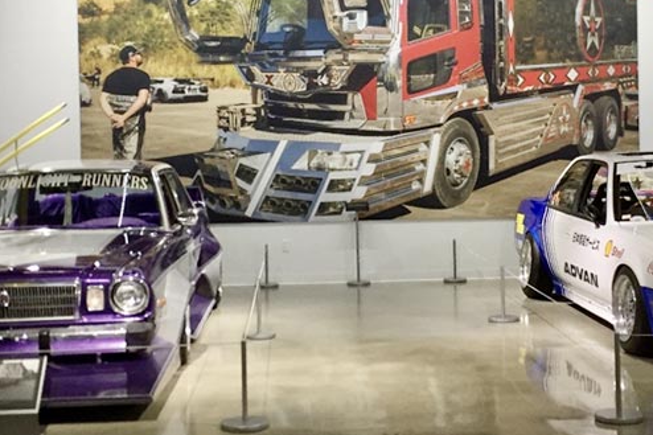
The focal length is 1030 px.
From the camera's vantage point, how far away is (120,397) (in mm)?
5224

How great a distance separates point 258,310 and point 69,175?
2580 mm

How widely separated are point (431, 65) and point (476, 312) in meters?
3.34

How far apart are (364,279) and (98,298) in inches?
228

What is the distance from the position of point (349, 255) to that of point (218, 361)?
4249 mm

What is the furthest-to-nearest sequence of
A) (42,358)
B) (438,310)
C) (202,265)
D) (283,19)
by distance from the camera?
1. (283,19)
2. (438,310)
3. (202,265)
4. (42,358)

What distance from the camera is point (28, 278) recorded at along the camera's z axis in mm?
5290

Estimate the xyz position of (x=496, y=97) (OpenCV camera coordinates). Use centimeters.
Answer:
(182, -129, 1097)

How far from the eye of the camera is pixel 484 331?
7676 millimetres

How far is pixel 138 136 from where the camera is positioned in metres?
11.0

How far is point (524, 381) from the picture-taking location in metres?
5.93

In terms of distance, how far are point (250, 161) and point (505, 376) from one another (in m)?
5.41

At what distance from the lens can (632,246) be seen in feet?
21.2

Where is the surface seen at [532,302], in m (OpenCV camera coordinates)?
(1.83, 0.75, 9.08)

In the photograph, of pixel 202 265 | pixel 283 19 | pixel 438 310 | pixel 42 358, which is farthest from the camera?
pixel 283 19

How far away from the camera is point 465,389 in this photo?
5.78 metres

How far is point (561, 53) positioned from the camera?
11038 mm

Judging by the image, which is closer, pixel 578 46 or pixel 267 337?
pixel 267 337

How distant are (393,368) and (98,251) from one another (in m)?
1.95

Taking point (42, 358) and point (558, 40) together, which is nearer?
point (42, 358)

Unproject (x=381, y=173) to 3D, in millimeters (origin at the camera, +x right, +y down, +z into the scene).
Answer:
(584, -462, 10951)

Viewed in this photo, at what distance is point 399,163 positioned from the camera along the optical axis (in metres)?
11.0

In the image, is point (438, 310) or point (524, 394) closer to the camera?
point (524, 394)
